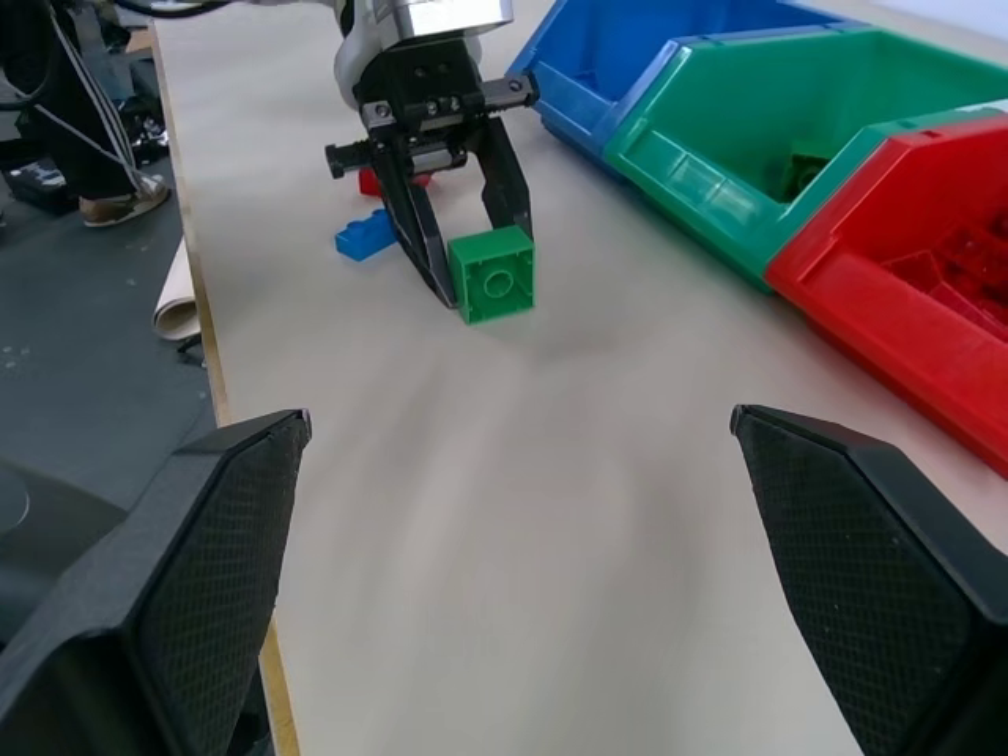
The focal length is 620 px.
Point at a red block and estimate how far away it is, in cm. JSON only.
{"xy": [870, 274], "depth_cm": 22.2}
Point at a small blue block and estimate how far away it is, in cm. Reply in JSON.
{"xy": [366, 237], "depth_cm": 28.4}
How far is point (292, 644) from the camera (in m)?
0.156
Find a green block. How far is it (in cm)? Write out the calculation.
Location: (492, 263)
Edge pixels: (487, 232), (504, 316)
Span in the image = √((504 − 487)² + (316 − 232)²) = 86 px
Actual span ≈ 3.5 cm
Depth = focal length × actual span ÷ span in the image = 620 × 3.5 ÷ 86 = 25.2 cm
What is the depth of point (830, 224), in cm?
23.2
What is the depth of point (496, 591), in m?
0.169
